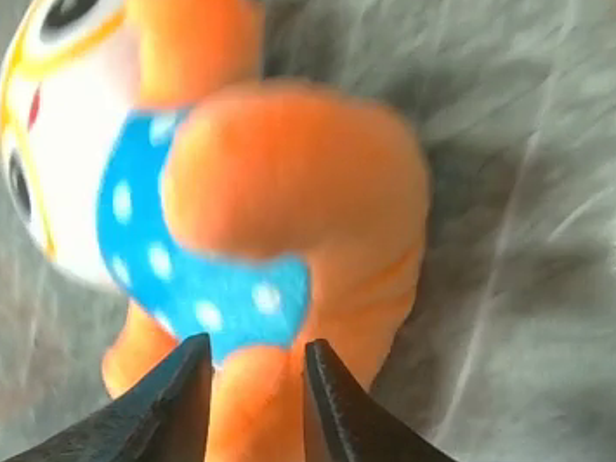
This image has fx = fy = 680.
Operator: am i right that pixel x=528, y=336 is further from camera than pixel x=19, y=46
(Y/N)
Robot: N
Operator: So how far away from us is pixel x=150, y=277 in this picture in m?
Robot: 0.181
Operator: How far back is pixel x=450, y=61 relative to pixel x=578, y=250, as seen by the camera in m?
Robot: 0.035
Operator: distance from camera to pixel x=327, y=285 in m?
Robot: 0.162
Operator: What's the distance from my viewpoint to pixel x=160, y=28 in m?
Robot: 0.175
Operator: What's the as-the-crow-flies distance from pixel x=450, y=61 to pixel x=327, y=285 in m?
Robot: 0.080
